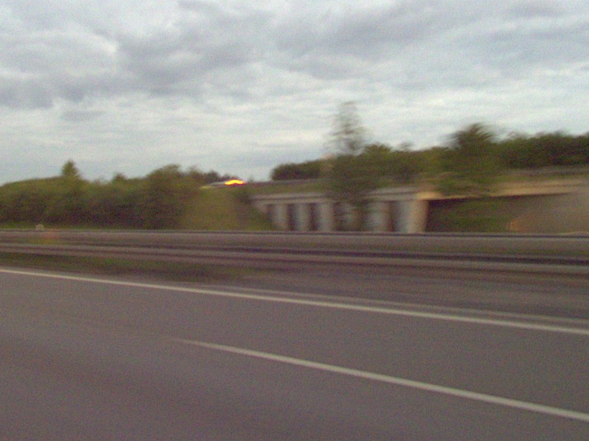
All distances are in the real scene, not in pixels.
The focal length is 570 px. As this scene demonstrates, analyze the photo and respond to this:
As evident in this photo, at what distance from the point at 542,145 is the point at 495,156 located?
1454 inches

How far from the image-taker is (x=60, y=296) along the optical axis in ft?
37.6

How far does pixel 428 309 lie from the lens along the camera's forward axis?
9.87 metres

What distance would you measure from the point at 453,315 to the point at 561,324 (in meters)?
1.44

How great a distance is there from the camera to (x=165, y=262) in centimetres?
1455

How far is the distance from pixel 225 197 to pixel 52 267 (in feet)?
173

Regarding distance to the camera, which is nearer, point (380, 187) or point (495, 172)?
point (495, 172)

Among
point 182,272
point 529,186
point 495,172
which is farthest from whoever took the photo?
point 529,186

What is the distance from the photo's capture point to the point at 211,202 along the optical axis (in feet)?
219

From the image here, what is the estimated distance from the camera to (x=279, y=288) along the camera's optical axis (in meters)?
12.6

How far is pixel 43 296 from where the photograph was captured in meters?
11.4

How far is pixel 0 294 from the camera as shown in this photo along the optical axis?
11.8 metres

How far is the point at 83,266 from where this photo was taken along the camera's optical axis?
57.6 ft

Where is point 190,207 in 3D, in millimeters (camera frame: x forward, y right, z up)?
(64540, -12062, 1373)

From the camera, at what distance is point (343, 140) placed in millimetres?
41765

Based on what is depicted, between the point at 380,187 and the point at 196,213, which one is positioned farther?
the point at 196,213

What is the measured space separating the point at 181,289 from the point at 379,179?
29509mm

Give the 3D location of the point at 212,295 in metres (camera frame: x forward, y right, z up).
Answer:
(11.60, -1.71, -1.51)

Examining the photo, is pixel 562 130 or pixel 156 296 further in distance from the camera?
pixel 562 130

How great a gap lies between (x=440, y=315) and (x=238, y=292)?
4.56m

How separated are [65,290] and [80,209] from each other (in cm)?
5698

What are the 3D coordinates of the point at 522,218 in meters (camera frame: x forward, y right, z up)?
(57.38, 21.34, 0.18)

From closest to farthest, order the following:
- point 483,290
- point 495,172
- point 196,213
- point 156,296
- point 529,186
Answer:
1. point 156,296
2. point 483,290
3. point 495,172
4. point 529,186
5. point 196,213
